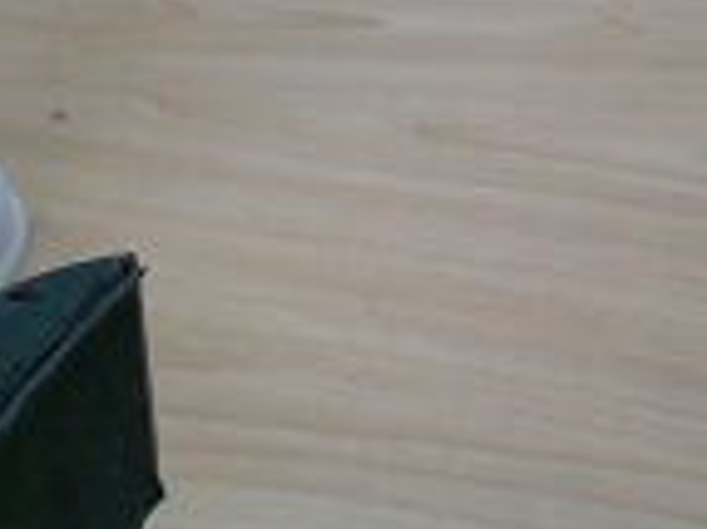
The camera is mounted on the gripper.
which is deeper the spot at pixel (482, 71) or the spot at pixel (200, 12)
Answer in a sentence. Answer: The spot at pixel (200, 12) is the farther one.
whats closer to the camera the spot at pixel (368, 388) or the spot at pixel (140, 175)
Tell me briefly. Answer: the spot at pixel (368, 388)
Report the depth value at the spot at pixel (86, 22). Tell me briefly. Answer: About 39.3 cm from the camera.
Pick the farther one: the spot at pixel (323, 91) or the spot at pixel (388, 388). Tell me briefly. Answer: The spot at pixel (323, 91), I'd say.
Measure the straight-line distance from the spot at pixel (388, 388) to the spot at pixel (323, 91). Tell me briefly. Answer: Close to 12.2 cm.
